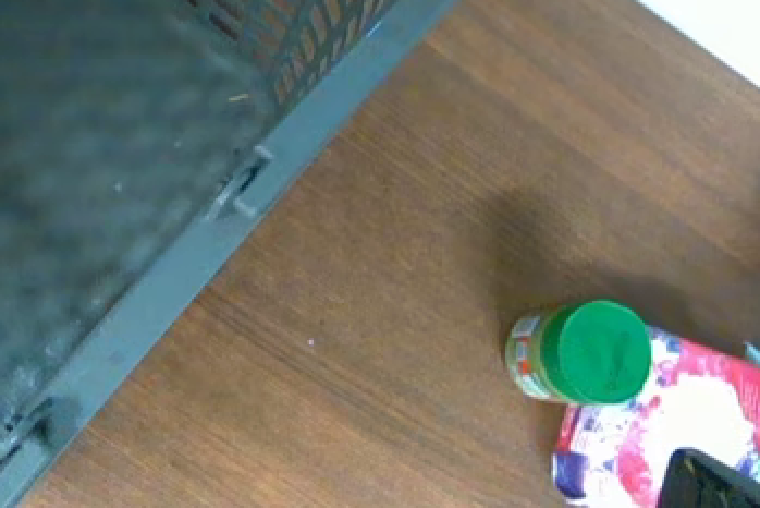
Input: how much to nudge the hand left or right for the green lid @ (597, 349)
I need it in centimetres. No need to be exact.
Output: right 18
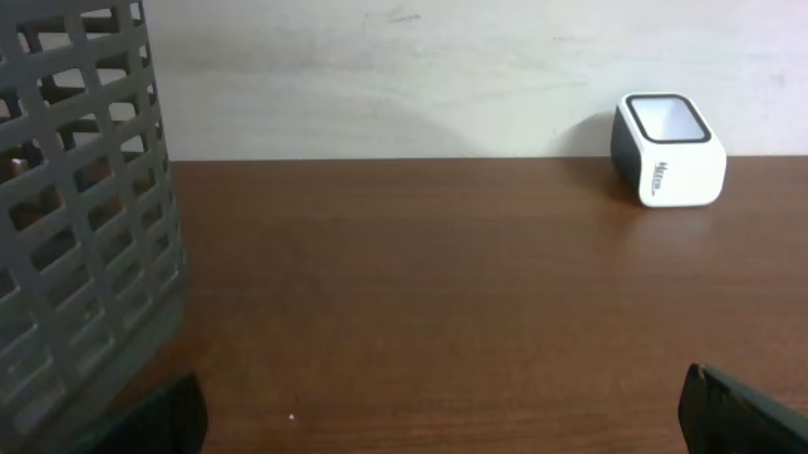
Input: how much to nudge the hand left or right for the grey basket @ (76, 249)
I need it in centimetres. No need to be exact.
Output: left 18
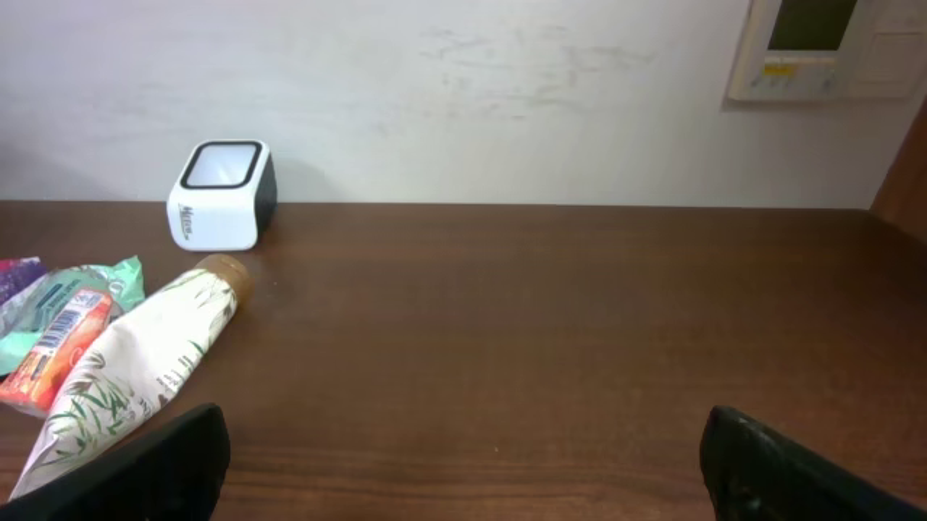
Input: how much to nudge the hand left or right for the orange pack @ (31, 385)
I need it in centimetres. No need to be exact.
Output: left 25
